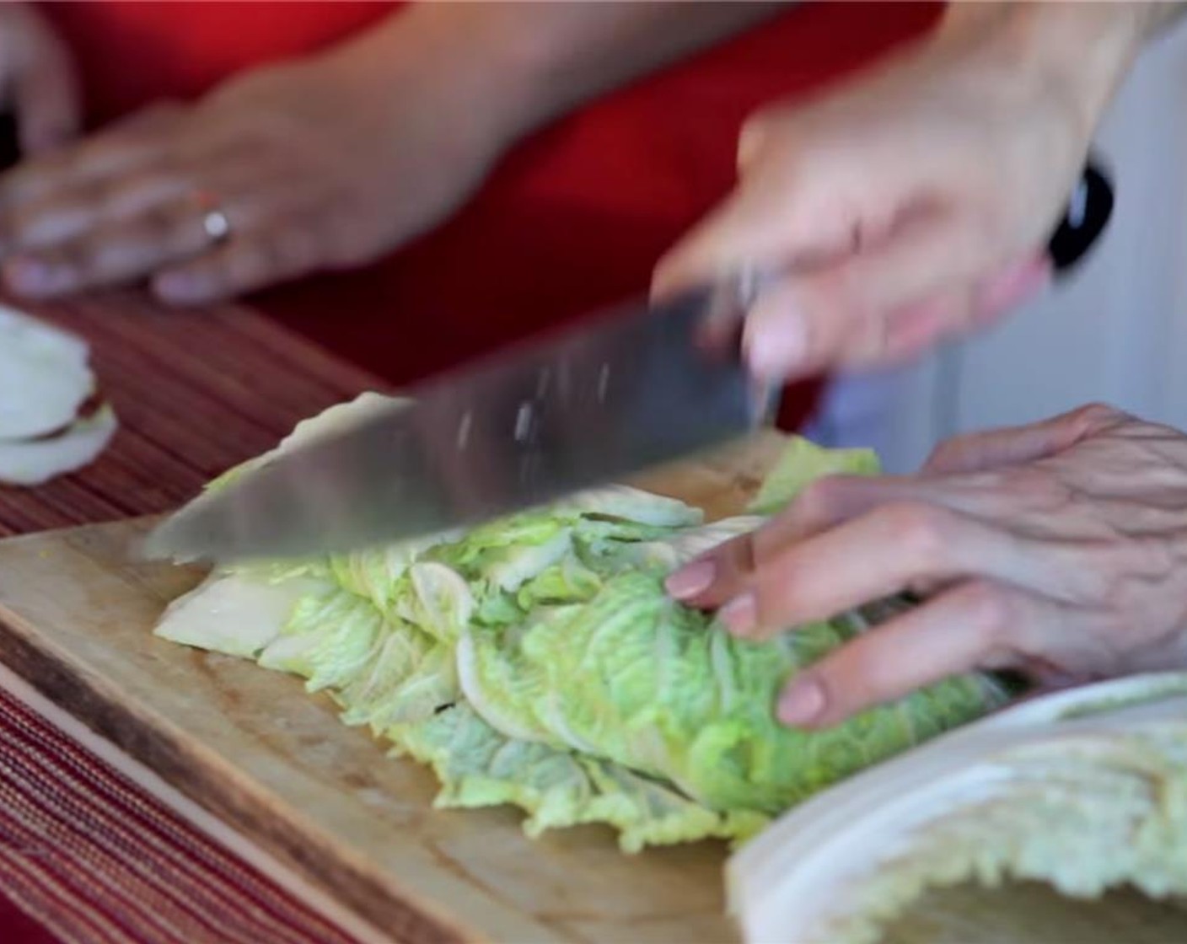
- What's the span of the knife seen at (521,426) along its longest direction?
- 31.0cm.
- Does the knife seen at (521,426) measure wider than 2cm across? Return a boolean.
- True
